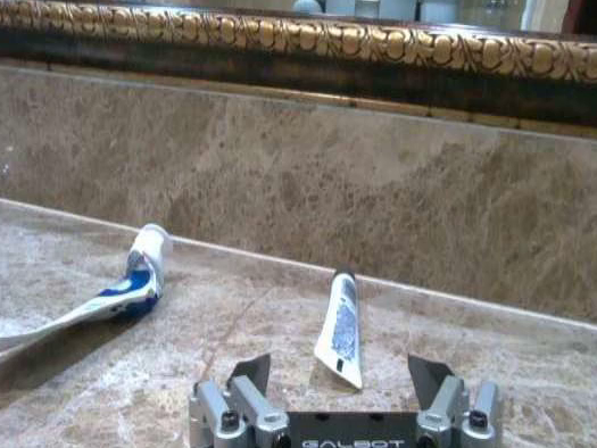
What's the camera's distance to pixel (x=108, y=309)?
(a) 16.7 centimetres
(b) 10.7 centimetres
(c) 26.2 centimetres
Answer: c
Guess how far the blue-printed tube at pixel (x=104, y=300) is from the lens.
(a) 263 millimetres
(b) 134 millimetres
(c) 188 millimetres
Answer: a
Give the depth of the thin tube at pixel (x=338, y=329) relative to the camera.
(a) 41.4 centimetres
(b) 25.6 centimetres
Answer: b
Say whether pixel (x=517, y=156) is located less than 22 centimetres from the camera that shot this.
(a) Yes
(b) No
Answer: b
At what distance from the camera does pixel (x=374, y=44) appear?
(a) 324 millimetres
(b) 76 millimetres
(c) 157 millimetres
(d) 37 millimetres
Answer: a
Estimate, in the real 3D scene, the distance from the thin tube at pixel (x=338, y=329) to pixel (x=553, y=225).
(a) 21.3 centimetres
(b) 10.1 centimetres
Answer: a
